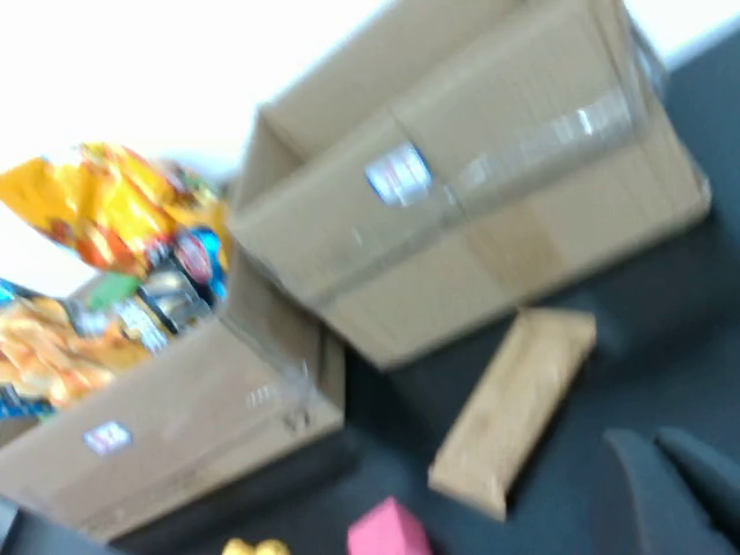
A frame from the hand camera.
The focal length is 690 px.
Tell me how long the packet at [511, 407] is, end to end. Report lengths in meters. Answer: about 0.144 meters
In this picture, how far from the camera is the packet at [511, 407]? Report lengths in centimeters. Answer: about 43.1 centimeters
